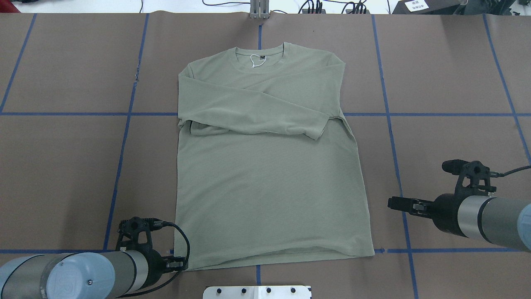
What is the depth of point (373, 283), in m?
0.735
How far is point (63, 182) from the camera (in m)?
0.817
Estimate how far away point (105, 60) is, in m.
0.968
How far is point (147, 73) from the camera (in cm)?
94.3
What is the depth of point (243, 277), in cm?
73.5
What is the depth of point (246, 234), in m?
0.768
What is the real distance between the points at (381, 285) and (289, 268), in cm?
23.3
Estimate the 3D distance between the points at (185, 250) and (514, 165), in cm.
96.5
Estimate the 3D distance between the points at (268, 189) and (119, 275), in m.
0.438
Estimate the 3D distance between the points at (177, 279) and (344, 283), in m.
0.420
